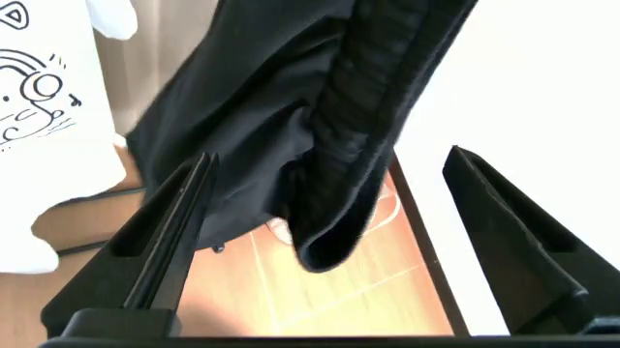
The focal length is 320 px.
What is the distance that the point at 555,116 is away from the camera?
1.040 metres

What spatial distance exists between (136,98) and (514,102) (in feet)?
4.152

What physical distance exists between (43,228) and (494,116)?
158.9cm

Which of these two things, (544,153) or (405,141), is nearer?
(544,153)

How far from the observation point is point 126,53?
737 mm

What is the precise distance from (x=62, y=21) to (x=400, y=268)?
1.446 m

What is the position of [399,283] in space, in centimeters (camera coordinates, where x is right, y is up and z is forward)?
(39.8, -49.4, 144.0)

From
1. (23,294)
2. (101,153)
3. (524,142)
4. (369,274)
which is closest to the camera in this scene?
(101,153)

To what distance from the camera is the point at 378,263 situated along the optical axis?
143.7cm

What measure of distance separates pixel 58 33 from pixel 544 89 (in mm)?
1299

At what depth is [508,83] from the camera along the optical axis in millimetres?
1152

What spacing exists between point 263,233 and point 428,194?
77.3 cm

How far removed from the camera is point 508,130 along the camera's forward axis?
1161 mm

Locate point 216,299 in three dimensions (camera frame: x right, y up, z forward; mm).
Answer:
(-337, -435, 1102)

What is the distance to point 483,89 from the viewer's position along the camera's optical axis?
1.227 metres

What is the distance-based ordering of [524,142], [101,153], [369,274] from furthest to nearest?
[369,274] → [524,142] → [101,153]

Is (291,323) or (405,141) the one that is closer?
(291,323)

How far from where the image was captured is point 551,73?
1040 millimetres

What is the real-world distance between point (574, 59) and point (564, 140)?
255 millimetres

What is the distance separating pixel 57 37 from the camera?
42.2 cm

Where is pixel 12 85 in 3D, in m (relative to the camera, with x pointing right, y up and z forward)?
(-0.400, 0.120, 0.412)

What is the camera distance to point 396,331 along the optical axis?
52.77 inches

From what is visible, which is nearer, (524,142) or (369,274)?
(524,142)
